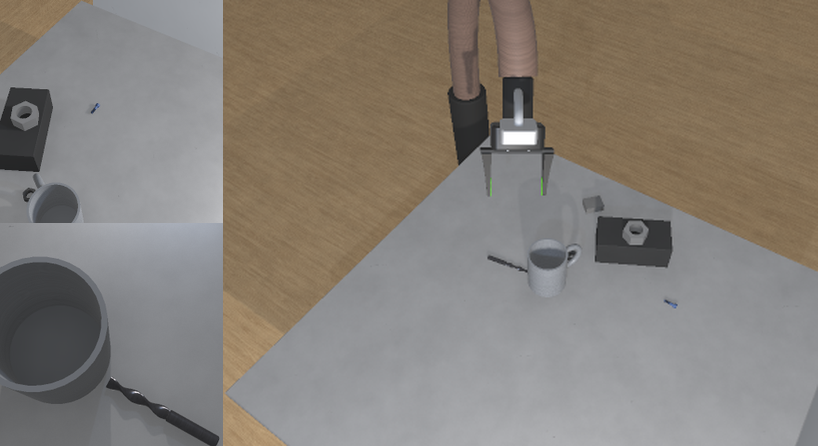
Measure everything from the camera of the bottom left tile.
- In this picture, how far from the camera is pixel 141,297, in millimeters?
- 306 millimeters, roughly.
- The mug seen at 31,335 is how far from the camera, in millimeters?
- It's roughly 297 millimeters from the lens.
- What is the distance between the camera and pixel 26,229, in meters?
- 0.319 meters from the camera.
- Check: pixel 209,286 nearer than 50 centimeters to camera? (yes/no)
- yes
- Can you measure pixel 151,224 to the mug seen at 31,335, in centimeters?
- About 11.8 centimeters.
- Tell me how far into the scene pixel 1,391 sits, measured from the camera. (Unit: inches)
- Roughly 11.6 inches.
